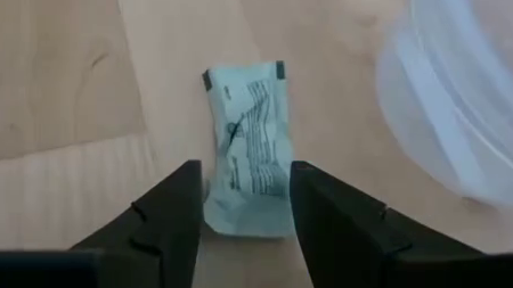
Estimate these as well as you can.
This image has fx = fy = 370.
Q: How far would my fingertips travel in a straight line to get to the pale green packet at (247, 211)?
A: 1cm.
